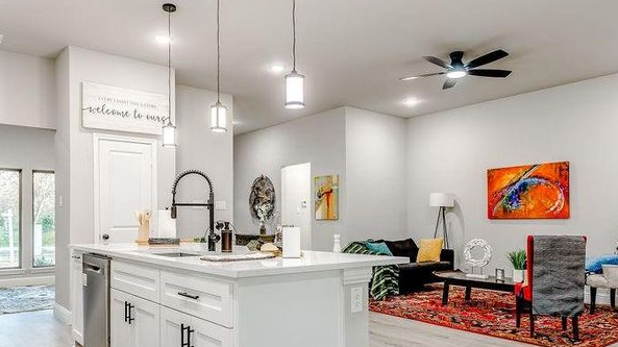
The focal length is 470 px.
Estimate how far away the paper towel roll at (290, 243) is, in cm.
239.5
